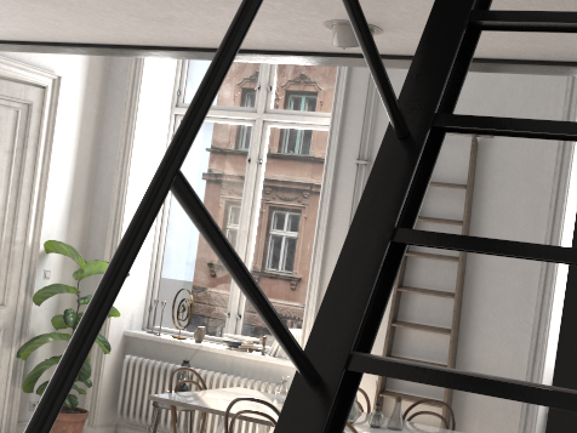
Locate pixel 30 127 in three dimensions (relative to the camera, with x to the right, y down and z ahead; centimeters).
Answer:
(-201, -69, 850)

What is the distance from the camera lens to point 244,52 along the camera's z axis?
3.86 metres

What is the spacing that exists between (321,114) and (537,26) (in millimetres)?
6756

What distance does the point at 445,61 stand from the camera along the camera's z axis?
1.98 m

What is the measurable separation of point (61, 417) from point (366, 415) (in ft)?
8.59

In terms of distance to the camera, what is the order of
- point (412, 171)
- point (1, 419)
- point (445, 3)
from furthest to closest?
point (1, 419), point (445, 3), point (412, 171)

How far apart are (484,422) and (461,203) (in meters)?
1.55

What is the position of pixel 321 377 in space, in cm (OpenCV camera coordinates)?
(5, 26, 170)

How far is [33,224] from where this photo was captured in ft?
28.0

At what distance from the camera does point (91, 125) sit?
9.07 m

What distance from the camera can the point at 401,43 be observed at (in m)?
3.38

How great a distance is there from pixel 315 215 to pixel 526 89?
2.09 meters

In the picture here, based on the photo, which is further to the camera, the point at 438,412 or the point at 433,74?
the point at 438,412

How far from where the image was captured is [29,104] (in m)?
8.49

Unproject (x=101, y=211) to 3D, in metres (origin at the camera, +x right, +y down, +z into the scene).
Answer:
(-1.57, -0.04, 9.09)

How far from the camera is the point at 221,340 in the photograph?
29.5ft

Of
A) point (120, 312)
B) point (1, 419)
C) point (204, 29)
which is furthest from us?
point (120, 312)

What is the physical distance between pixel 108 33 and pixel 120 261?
2823 mm

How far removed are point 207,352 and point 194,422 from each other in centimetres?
59

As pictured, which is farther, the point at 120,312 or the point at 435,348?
the point at 120,312

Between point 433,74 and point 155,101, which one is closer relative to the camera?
point 433,74

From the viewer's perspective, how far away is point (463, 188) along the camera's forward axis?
752 centimetres

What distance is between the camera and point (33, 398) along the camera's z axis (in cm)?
874
